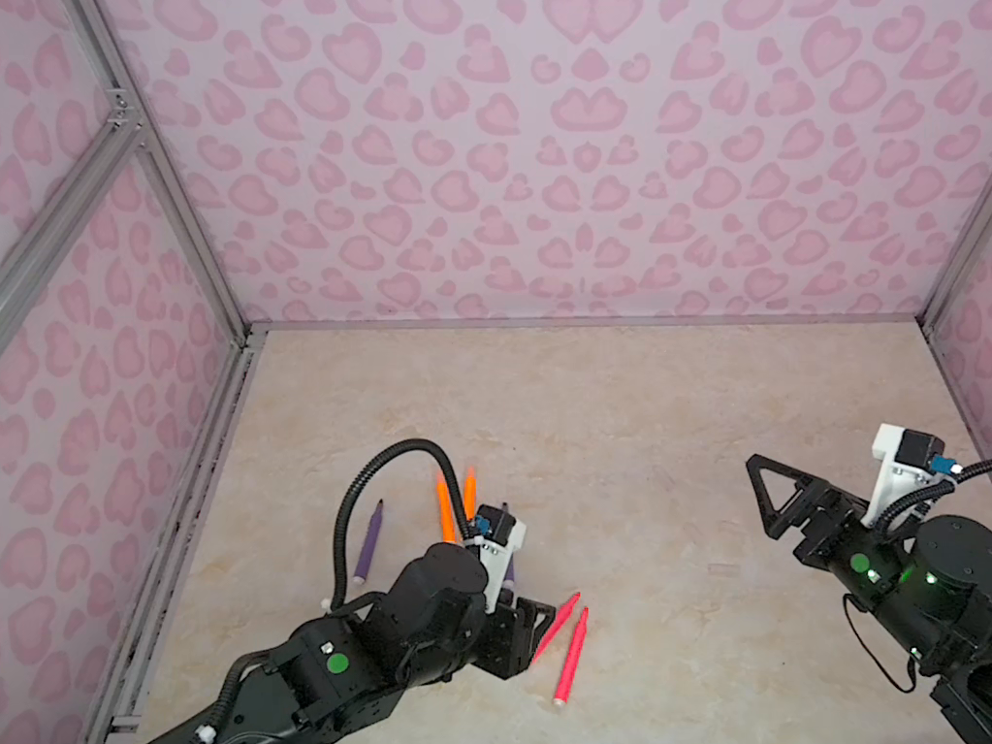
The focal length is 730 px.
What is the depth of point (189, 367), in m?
1.140
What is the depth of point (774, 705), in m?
0.846
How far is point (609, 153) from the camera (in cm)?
103.2
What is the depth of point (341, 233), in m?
1.128
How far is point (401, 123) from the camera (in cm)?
99.1
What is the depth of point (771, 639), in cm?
89.2
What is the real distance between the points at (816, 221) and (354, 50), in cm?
71.0
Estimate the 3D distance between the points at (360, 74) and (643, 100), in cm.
37.4
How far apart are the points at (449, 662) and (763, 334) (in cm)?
81.8
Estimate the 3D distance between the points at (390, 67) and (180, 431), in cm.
62.1
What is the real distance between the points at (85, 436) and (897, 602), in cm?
90.7
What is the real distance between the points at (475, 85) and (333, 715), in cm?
76.9
